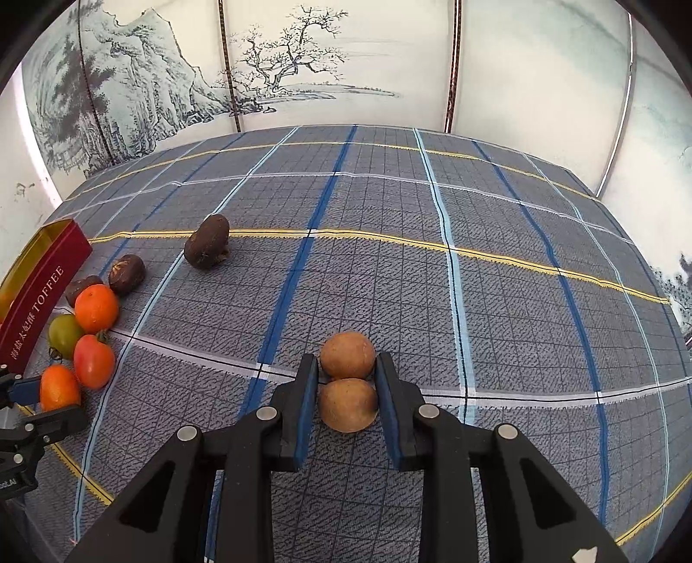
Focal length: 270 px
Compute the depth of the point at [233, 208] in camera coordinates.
The camera is 8.9 inches from the point at [233, 208].
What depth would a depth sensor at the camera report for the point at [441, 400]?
The camera is 4.4 inches from the point at [441, 400].
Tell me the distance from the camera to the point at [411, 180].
Close to 9.9 inches.
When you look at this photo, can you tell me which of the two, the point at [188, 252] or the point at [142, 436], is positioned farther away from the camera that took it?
The more distant is the point at [188, 252].
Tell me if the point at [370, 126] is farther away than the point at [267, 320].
yes
